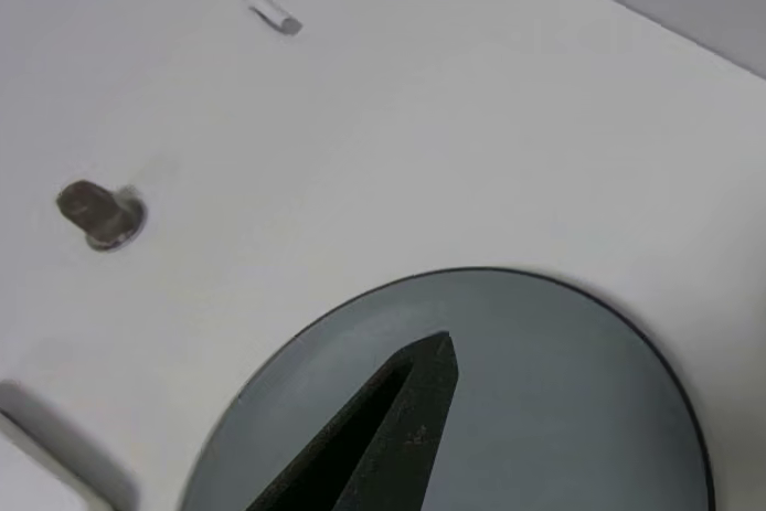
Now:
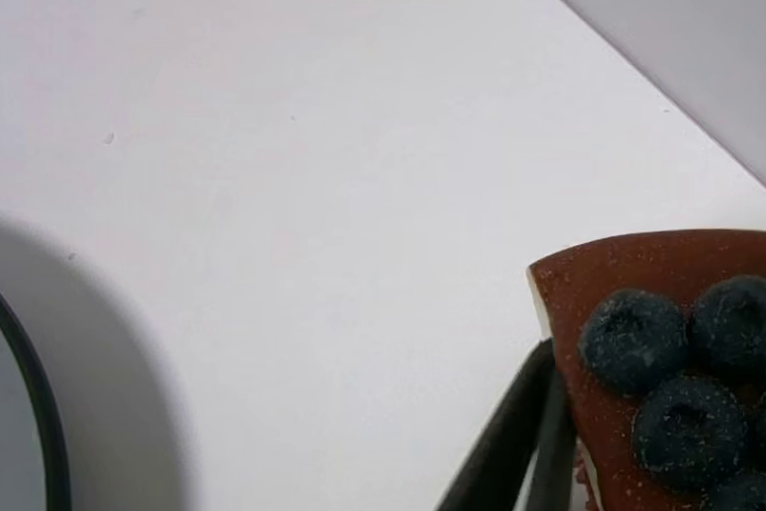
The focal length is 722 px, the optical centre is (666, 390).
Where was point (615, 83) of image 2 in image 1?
out of view
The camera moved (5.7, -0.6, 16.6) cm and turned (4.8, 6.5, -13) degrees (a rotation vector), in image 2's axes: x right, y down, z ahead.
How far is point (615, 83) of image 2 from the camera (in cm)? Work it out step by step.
In image 1: out of view, so can't triangulate
Depth ≈ 21.5 cm
